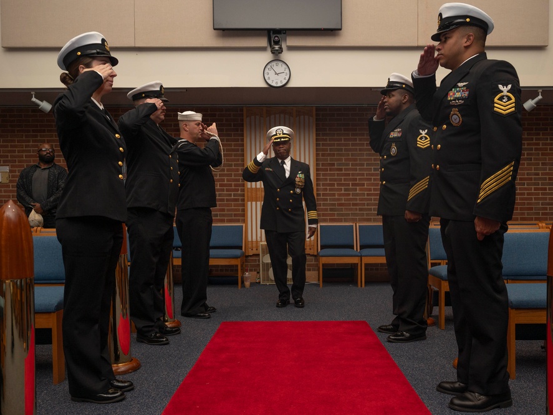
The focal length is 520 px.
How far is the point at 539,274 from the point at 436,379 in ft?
3.99

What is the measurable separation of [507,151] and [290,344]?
207 cm

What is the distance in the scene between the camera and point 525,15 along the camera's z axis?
6066 millimetres

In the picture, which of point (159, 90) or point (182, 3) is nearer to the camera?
point (159, 90)

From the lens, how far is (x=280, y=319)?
4.58 m

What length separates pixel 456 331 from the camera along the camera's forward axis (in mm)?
2521

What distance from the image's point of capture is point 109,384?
2.62 m

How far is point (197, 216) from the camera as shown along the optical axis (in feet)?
15.0

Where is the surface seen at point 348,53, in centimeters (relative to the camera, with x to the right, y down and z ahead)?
(86, -183, 616)

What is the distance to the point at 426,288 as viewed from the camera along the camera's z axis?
12.2 feet

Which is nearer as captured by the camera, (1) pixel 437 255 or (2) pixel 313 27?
(1) pixel 437 255

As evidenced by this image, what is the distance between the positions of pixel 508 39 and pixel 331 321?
4.08 meters

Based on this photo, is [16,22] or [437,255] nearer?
[437,255]

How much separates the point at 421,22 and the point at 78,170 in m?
4.93

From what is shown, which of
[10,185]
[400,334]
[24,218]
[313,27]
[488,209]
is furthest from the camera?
[10,185]

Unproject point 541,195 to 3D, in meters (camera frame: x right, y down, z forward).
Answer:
(3.77, -0.17, 7.29)

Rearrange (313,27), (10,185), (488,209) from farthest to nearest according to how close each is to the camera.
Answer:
(10,185)
(313,27)
(488,209)

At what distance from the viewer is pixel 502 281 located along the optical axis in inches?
93.1

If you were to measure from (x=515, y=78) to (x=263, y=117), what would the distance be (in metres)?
5.18

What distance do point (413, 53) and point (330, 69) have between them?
1009 mm

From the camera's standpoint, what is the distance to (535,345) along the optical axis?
11.7 ft

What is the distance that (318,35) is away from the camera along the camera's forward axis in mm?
6135

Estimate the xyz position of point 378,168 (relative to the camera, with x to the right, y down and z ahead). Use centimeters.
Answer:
(145, -55, 738)
